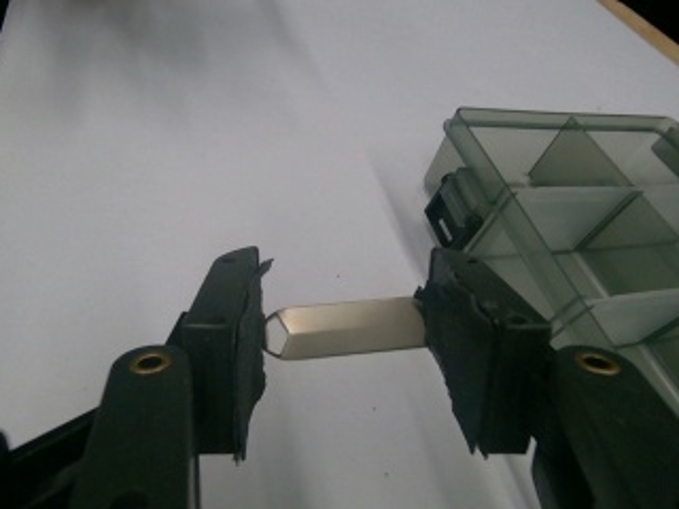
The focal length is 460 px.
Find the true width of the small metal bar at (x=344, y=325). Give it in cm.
Something like 1 centimetre.
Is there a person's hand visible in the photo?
No, there isn't.
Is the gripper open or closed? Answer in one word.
Open
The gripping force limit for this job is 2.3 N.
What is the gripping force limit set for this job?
The gripping force limit is 2.3 N.
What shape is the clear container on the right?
It is a rectangular box divided into compartments.
